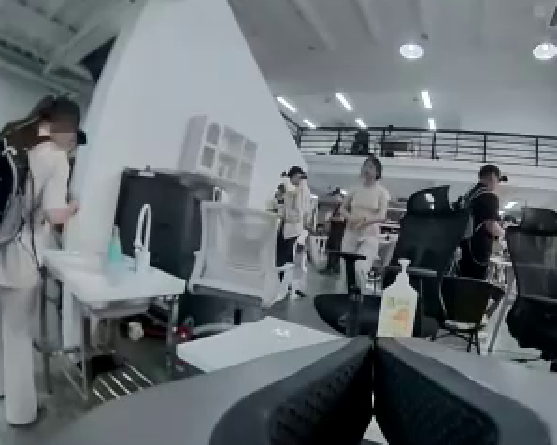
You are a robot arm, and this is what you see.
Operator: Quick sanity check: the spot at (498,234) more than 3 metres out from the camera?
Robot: No.
